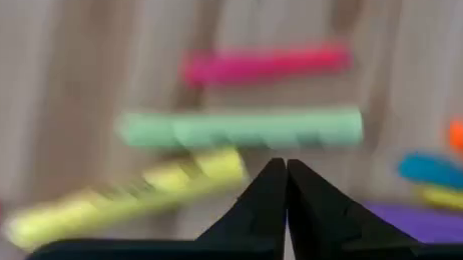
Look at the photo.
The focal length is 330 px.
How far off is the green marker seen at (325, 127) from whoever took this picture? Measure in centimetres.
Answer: About 15.6cm
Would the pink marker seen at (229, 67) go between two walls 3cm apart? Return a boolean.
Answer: True
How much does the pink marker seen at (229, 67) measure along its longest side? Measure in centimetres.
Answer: About 8.5cm
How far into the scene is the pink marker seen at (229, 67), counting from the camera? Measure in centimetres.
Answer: About 16.1cm
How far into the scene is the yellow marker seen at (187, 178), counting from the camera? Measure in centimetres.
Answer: About 15.4cm
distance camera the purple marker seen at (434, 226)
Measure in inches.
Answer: About 6.4in
